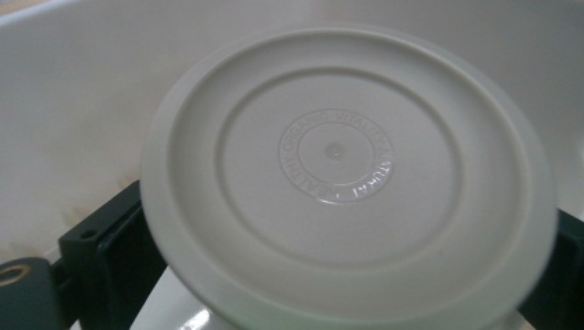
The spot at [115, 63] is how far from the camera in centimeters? 10.5
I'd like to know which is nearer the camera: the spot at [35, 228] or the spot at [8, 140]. spot at [8, 140]
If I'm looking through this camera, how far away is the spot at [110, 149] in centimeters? 12.4
